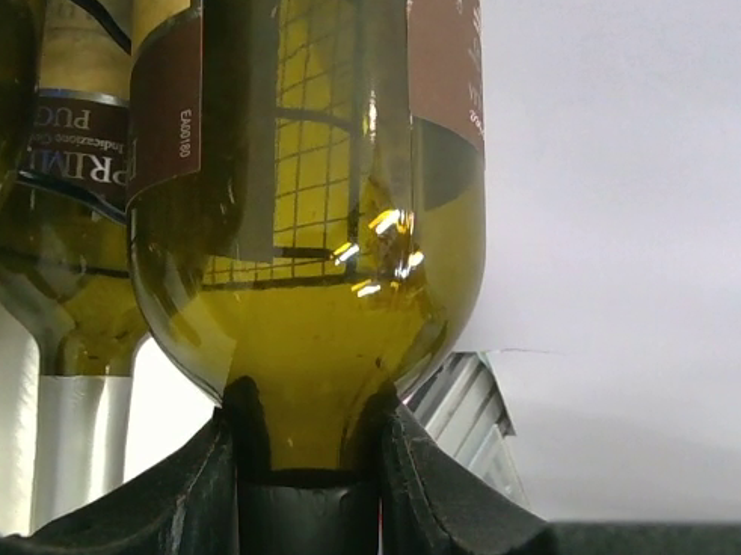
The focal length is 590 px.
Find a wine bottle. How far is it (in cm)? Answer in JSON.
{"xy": [305, 189], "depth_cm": 10.1}
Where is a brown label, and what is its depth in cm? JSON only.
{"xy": [77, 144], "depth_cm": 16.3}
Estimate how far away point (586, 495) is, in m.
0.526
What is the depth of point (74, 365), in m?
0.183
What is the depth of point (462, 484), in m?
0.091
